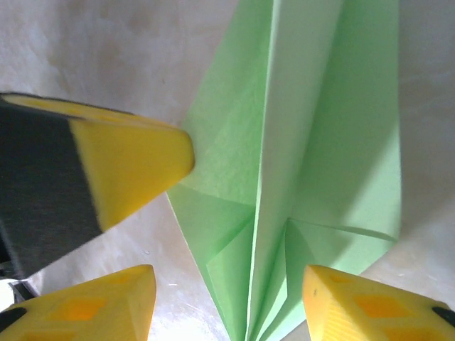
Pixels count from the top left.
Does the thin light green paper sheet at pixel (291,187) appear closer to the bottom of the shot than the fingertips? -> No.
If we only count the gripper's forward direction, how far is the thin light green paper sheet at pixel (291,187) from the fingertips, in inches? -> About 1.5 inches.
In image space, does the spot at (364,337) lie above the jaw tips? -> No.
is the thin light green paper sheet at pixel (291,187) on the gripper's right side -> yes
